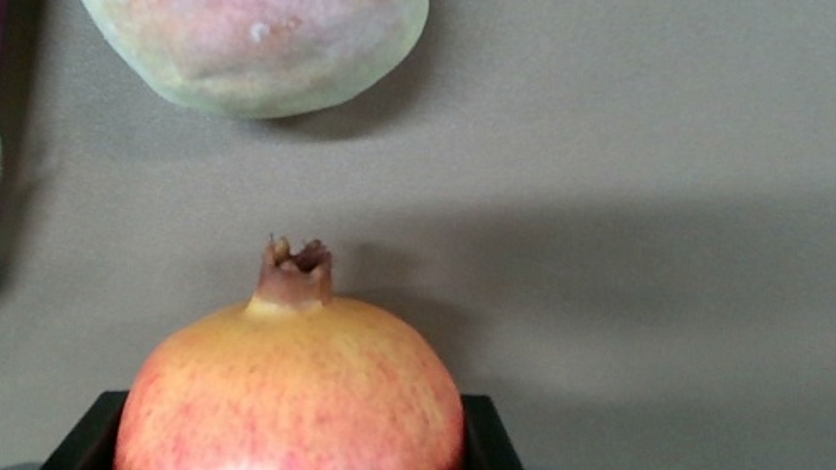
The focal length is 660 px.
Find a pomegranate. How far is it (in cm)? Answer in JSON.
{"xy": [290, 438], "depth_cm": 11.2}
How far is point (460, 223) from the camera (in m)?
0.169
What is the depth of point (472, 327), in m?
0.171
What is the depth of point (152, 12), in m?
0.113
